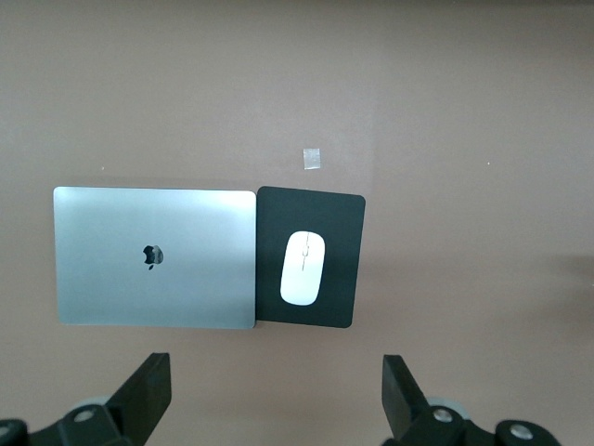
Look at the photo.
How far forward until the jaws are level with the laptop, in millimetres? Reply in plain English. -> Along the tool axis, the laptop sits beyond the tool tip by 369 millimetres.
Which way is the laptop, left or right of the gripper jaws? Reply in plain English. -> The lateral correction needed for the laptop is to the left.
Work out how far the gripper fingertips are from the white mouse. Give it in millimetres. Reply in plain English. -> From the fingertips, the distance to the white mouse comes to 371 millimetres.
